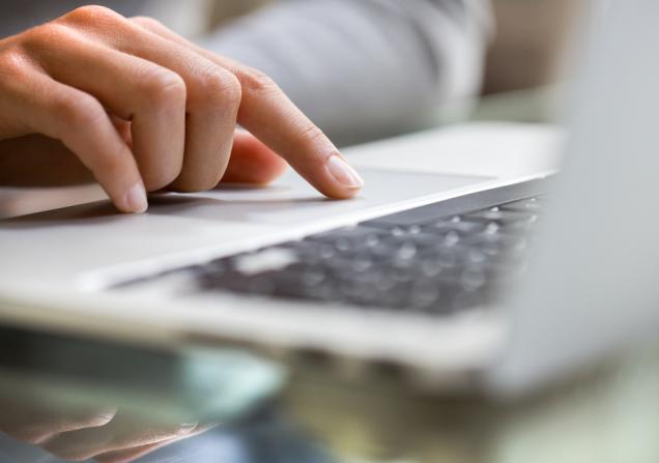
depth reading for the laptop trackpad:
414 millimetres.
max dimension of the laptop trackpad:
100 millimetres.
